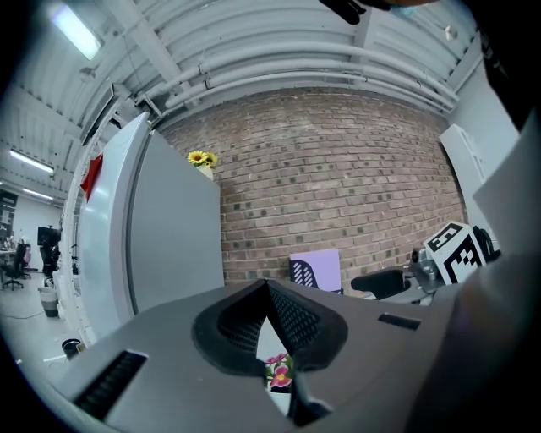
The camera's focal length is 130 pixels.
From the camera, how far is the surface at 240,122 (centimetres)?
92.8 centimetres
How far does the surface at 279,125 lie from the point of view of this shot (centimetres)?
86.6 centimetres
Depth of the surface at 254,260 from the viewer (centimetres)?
71.6 centimetres
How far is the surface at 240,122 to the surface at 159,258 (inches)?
44.2 inches
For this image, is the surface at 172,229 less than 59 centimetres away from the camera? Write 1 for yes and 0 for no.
1
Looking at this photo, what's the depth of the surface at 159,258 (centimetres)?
28.9 centimetres
